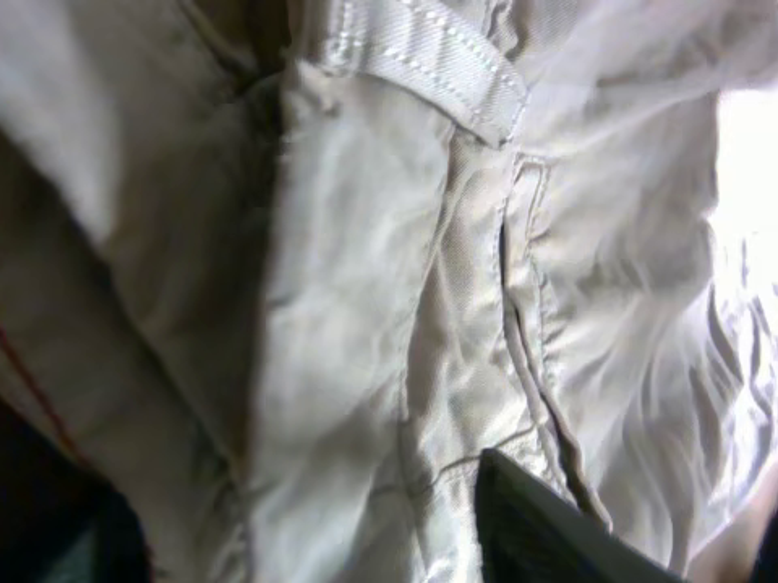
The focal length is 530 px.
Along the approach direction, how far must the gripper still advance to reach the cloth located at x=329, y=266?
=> 14 mm along the approach axis.
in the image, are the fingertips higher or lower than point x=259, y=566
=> In the image, the fingertips appear higher than point x=259, y=566.
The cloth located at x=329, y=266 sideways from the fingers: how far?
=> About 3 mm to the right, I think.
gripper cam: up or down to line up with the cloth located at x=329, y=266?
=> Needs to go up.
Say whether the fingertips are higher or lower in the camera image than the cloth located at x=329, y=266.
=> In the camera image, the fingertips appear lower than the cloth located at x=329, y=266.
